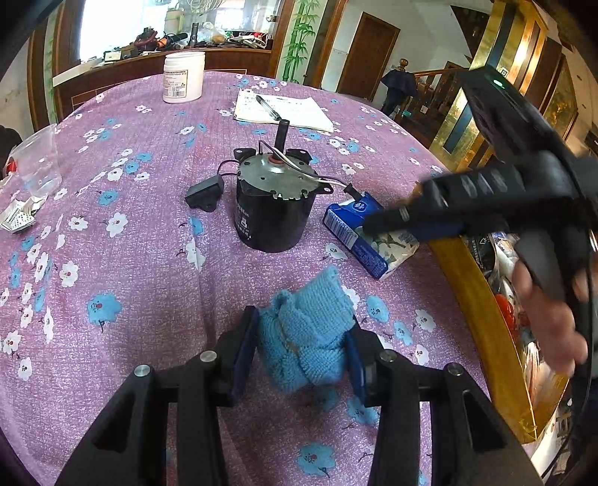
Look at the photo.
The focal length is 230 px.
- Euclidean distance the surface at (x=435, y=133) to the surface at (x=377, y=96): 96.2 in
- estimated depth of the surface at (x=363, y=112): 20.8 in
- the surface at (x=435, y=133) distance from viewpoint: 93.8 in
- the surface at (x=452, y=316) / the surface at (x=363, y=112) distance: 22.4 in
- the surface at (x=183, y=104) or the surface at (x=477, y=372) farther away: The surface at (x=183, y=104)
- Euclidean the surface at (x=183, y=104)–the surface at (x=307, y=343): 18.2 in
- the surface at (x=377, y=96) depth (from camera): 157.5 in
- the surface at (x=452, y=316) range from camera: 6.8 in
